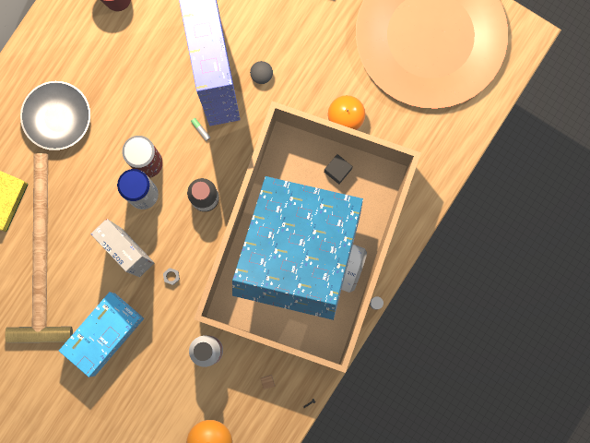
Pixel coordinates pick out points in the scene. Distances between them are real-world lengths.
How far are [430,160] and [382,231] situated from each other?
151mm

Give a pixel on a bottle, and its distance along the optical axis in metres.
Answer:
[206, 351], 1.874 metres

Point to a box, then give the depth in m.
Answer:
(298, 247), 1.877 m

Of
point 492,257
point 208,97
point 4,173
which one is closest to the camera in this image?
point 208,97

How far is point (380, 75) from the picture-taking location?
2.038 m

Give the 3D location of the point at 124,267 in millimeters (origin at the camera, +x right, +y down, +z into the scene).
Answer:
(-268, 72, 1844)

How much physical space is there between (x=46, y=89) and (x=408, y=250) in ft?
2.258

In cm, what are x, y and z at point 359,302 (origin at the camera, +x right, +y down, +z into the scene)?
(11.0, 13.9, 201.2)

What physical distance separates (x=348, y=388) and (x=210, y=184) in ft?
3.483

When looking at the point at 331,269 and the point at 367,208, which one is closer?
the point at 331,269

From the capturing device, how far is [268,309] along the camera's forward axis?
201.0 centimetres

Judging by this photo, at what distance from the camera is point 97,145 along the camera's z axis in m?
2.039

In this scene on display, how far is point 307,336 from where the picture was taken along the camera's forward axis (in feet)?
6.580

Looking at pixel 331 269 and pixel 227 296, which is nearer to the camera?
pixel 331 269

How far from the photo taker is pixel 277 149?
6.682 feet

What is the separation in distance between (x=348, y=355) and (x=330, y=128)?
37.4 centimetres

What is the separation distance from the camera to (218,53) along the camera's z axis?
1.758 metres

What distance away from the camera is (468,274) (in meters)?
2.896

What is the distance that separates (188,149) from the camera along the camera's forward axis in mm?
2039
